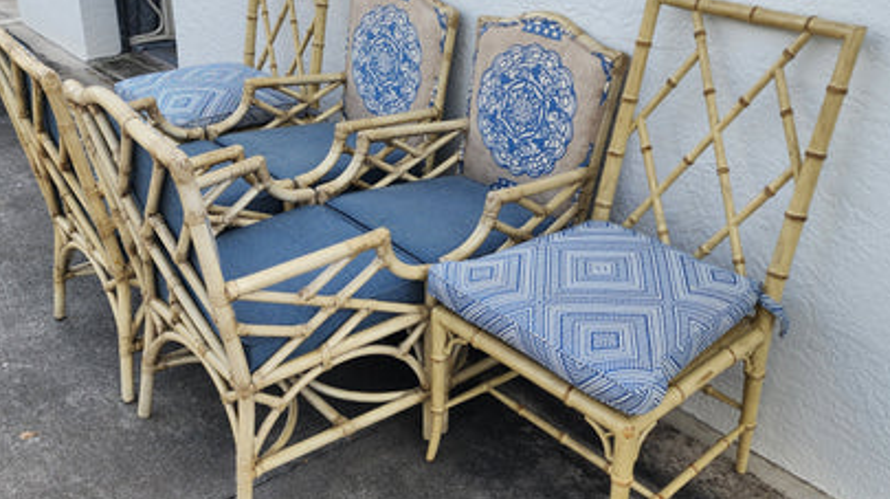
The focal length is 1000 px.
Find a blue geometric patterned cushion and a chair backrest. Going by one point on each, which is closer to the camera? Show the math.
Blue geometric patterned cushion: at (601, 306), depth ≈ 173.2 cm
Chair backrest: at (728, 126), depth ≈ 192.4 cm
Comparison: 173.2 < 192.4
Closer to the camera: blue geometric patterned cushion
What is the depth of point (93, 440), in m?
2.065
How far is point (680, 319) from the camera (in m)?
1.703
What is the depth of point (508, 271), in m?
1.833
